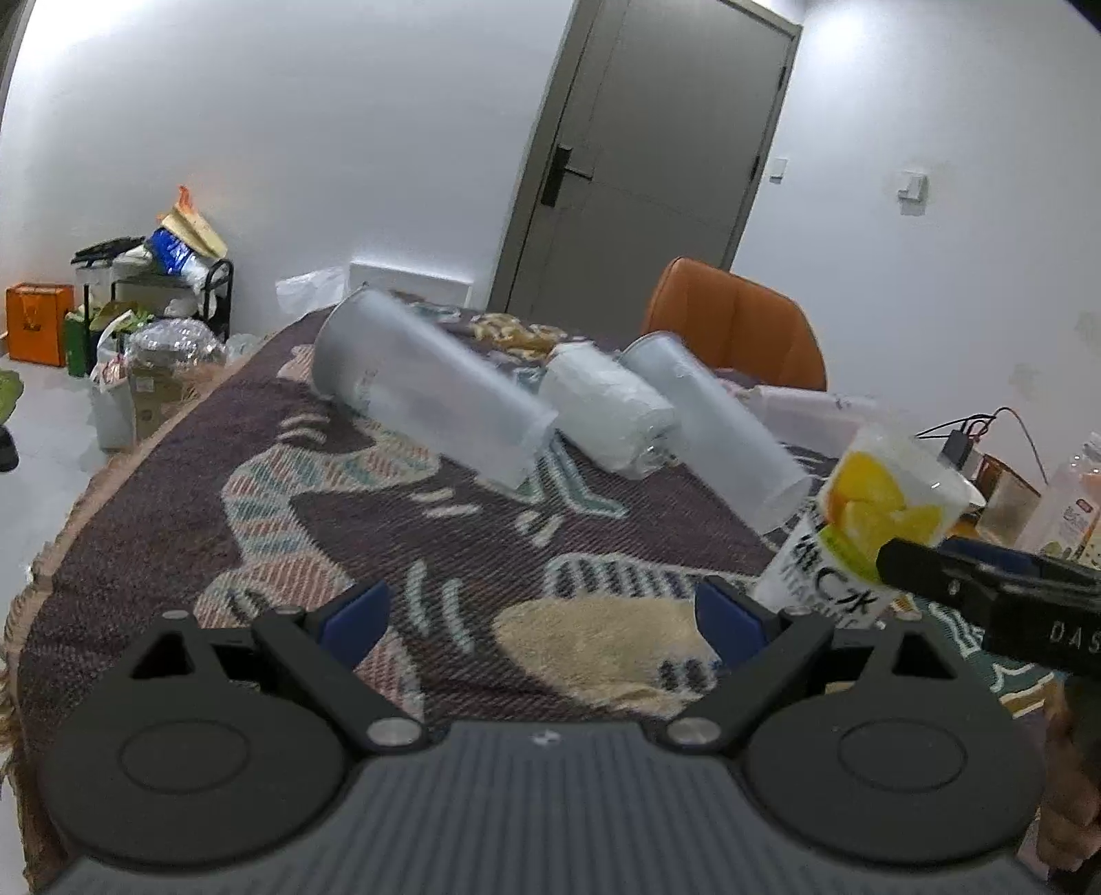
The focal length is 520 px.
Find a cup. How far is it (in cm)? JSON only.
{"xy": [720, 439], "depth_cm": 35.9}
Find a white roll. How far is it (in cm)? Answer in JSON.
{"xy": [617, 418], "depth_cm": 34.1}
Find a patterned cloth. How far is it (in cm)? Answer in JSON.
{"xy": [544, 597], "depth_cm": 23.5}
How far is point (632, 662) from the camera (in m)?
0.212
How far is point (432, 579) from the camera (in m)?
0.223
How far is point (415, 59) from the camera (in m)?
1.295
